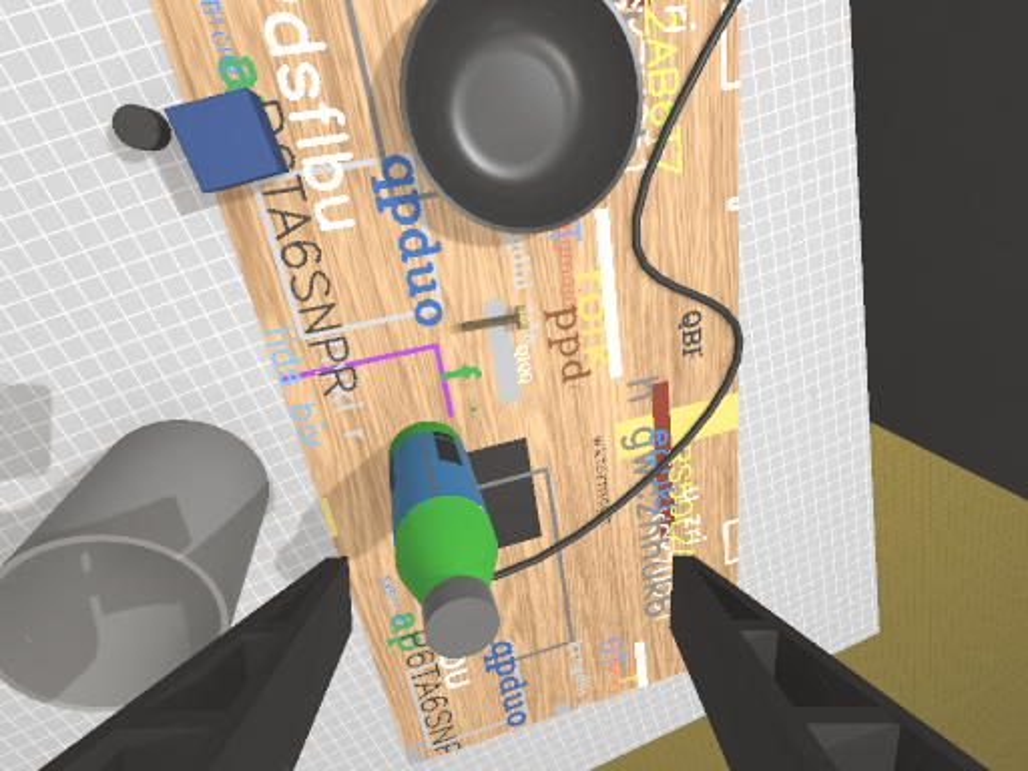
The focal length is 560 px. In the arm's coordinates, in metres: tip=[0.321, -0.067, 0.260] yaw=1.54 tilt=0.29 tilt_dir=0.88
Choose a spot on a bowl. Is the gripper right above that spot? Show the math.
Bowl: at (521, 107)
Going straight down, the gripper lands at: (421, 329)
Gap right in the picture ≈ 0.057 m
Gap up in the picture ≈ 0.117 m
Picture right, in the arm's axes = (cos(yaw), sin(yaw)) = (cos(1.54), sin(1.54)) = (0.031, 1.000)
Picture up, in the arm's axes = (-sin(yaw), cos(yaw)) = (-1.000, 0.031)
Move = gap right × picture right + gap up × picture up = 0.057 × (0.031, 1.000) + 0.117 × (-1.000, 0.031) = (-0.115, 0.061) m
New position = tip + move = (0.321, -0.067) + (-0.115, 0.061) = (0.206, -0.006) m
Distance to move = √((-0.115)² + 0.061²) = 0.130 m
Lined up (within 0.02 m)? 0.130 ≥ 0.02, so no
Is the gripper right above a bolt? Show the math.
Bolt: at (500, 320)
Going straight down, the gripper lands at: (421, 329)
Gap right in the picture ≈ 0.045 m
Gap up in the picture ≈ 0.004 m
Picture right, in the arm's axes = (cos(yaw), sin(yaw)) = (cos(1.54), sin(1.54)) = (0.031, 1.000)
Picture up, in the arm's axes = (-sin(yaw), cos(yaw)) = (-1.000, 0.031)
Move = gap right × picture right + gap up × picture up = 0.045 × (0.031, 1.000) + 0.004 × (-1.000, 0.031) = (-0.003, 0.045) m
New position = tip + move = (0.321, -0.067) + (-0.003, 0.045) = (0.318, -0.022) m
Distance to move = √((-0.003)² + 0.045²) = 0.045 m
Lined up (within 0.02 m)? 0.045 ≥ 0.02, so no
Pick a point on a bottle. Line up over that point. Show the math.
Bottle: at (442, 539)
Going straight down, the gripper lands at: (421, 329)
Gap right in the picture ≈ -0.004 m
Gap up in the picture ≈ -0.063 m
Picture right, in the arm's axes = (cos(yaw), sin(yaw)) = (cos(1.54), sin(1.54)) = (0.031, 1.000)
Picture up, in the arm's axes = (-sin(yaw), cos(yaw)) = (-1.000, 0.031)
Move = gap right × picture right + gap up × picture up = -0.004 × (0.031, 1.000) + (-0.063) × (-1.000, 0.031) = (0.063, -0.006) m
New position = tip + move = (0.321, -0.067) + (0.063, -0.006) = (0.384, -0.073) m
Distance to move = √(0.063² + (-0.006)²) = 0.063 m
Lined up already (within 0.02 m)? 0.063 ≥ 0.02, so no
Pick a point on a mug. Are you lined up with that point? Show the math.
Mug: at (129, 595)
Going straight down, the gripper lands at: (421, 329)
Gap right in the picture ≈ -0.163 m
Gap up in the picture ≈ -0.124 m
Picture right, in the arm's axes = (cos(yaw), sin(yaw)) = (cos(1.54), sin(1.54)) = (0.031, 1.000)
Picture up, in the arm's axes = (-sin(yaw), cos(yaw)) = (-1.000, 0.031)
Move = gap right × picture right + gap up × picture up = -0.163 × (0.031, 1.000) + (-0.124) × (-1.000, 0.031) = (0.119, -0.167) m
New position = tip + move = (0.321, -0.067) + (0.119, -0.167) = (0.440, -0.234) m
Distance to move = √(0.119² + (-0.167)²) = 0.205 m
Lined up (within 0.02 m)? 0.205 ≥ 0.02, so no
